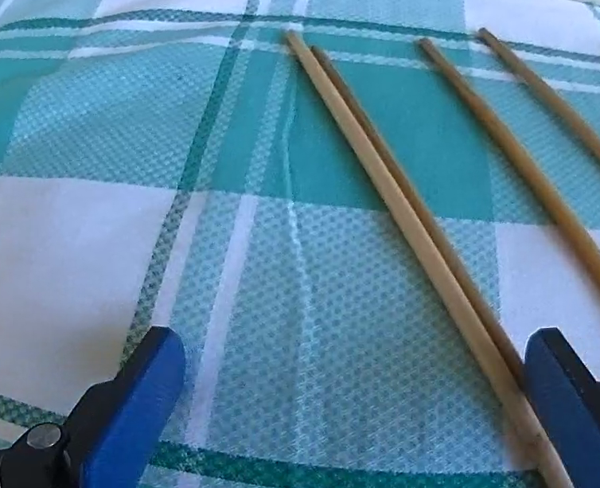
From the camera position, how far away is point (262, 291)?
13.2 cm

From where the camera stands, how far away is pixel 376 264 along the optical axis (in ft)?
0.446

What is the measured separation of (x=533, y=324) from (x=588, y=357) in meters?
0.019

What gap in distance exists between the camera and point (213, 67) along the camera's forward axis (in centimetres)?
18.0

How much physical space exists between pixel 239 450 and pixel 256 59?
0.140m

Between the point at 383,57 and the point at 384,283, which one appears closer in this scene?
the point at 384,283

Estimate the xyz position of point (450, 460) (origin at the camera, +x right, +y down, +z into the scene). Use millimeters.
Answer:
(35, 53, 107)

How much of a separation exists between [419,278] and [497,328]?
26 mm

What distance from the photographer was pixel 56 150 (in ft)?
0.528

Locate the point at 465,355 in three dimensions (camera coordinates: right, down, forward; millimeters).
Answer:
(42, 30, 121)

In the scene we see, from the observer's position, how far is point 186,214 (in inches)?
5.73

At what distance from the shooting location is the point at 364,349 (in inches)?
4.87

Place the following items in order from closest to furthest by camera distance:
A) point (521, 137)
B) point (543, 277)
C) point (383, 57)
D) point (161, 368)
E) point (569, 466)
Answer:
point (569, 466)
point (161, 368)
point (543, 277)
point (521, 137)
point (383, 57)

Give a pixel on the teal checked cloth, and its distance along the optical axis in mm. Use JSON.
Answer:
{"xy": [37, 121], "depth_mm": 169}

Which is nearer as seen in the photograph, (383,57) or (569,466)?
(569,466)

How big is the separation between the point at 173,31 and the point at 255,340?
14.1 centimetres

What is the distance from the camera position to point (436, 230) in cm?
13.9

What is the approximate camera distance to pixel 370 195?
0.148 meters
